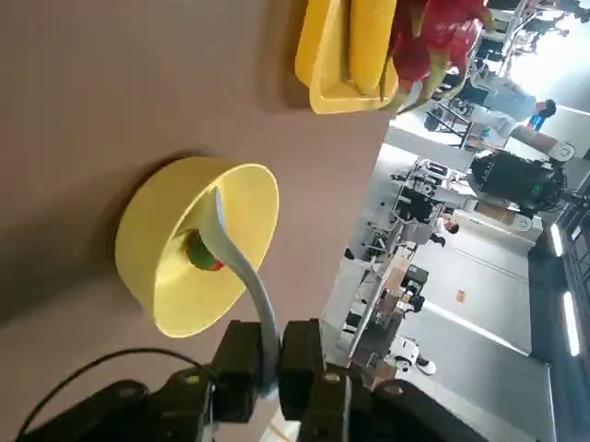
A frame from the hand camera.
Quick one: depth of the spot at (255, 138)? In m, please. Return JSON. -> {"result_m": 0.287}
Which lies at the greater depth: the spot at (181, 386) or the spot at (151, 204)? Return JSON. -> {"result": "spot at (151, 204)"}
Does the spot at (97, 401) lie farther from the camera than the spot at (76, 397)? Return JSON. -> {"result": false}
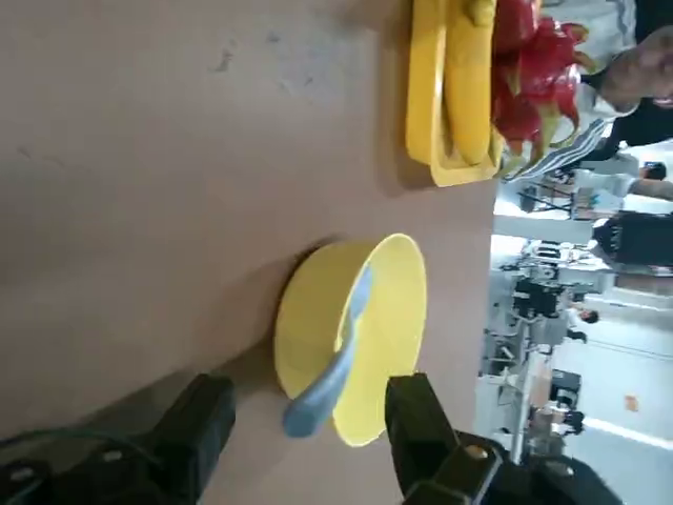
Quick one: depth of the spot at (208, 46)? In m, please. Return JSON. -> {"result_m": 0.156}
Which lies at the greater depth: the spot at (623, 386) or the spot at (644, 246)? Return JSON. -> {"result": "spot at (623, 386)"}
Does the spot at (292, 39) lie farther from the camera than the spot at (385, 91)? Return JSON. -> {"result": false}
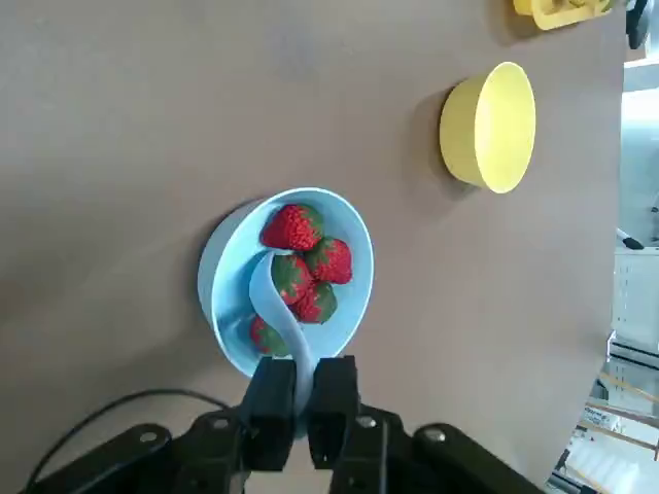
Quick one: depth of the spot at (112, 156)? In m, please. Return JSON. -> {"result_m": 0.204}
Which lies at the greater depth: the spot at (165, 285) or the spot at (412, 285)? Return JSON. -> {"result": "spot at (412, 285)"}
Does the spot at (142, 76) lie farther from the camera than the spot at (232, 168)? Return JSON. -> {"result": false}
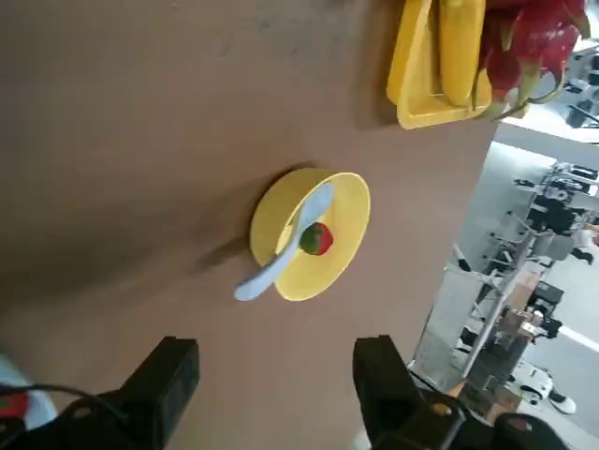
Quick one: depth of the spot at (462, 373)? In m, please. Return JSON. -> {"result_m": 2.702}
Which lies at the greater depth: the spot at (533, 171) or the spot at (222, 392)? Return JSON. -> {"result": "spot at (533, 171)"}
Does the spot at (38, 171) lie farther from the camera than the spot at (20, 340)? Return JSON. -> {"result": false}
